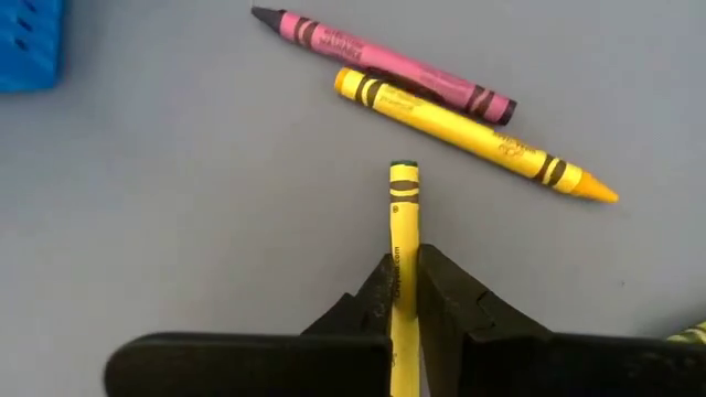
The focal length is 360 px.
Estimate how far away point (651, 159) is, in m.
0.104
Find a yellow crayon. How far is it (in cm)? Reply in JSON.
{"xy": [413, 110], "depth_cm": 10.6}
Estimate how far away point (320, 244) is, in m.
0.109
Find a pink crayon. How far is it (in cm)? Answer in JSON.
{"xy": [432, 83], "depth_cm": 10.8}
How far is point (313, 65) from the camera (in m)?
0.117
